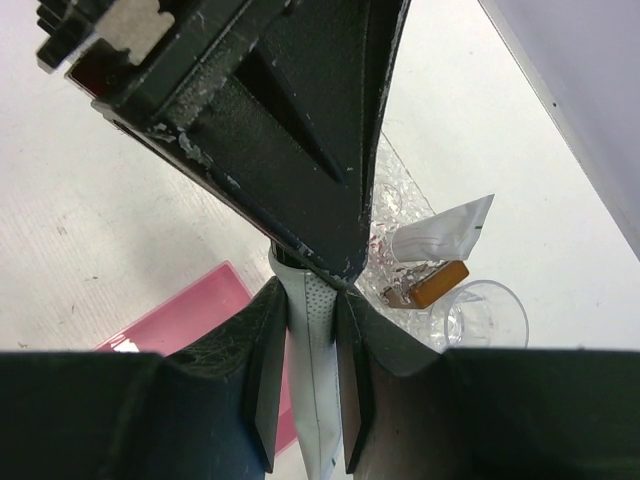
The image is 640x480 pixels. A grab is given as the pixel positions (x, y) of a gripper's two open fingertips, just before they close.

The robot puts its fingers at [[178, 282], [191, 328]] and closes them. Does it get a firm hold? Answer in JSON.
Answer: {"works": true}

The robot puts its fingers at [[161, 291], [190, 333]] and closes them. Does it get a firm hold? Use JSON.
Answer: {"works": true}

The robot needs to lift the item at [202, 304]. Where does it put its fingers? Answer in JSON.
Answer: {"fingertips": [[160, 291], [177, 317]]}

